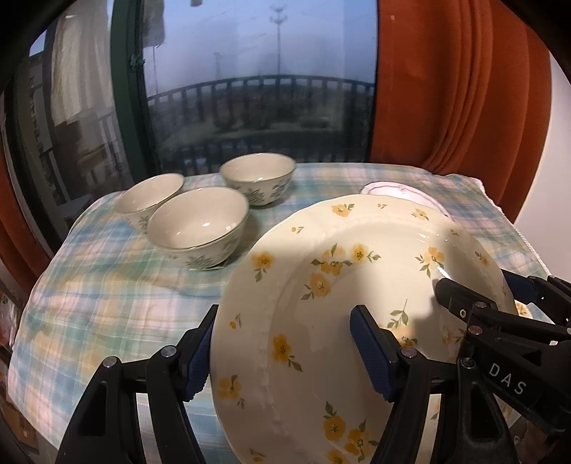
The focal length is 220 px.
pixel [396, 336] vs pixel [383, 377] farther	pixel [396, 336]
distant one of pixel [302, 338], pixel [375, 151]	pixel [375, 151]
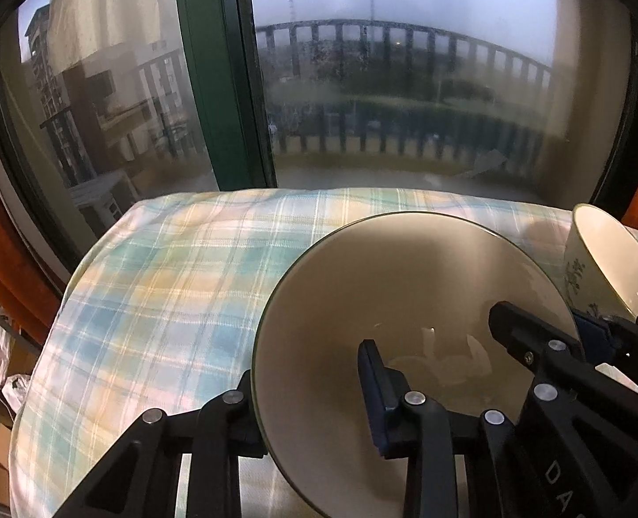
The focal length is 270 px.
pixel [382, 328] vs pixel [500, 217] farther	pixel [500, 217]
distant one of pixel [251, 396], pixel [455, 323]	pixel [455, 323]
